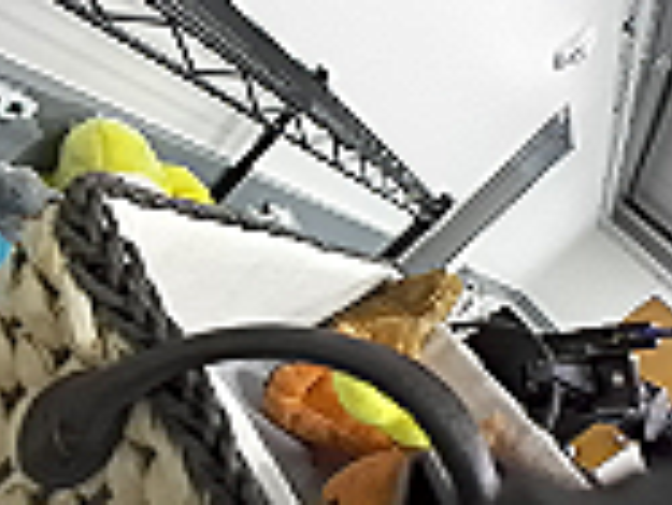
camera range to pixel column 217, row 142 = 81.4 centimetres
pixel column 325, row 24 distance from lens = 72.2 centimetres
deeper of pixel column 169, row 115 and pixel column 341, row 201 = pixel column 341, row 201
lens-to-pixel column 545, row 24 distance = 104.5 centimetres
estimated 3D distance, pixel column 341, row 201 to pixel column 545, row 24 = 59.2 centimetres
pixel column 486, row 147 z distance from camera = 132.6 centimetres
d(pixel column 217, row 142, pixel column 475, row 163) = 81.1 centimetres
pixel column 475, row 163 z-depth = 136.2 centimetres
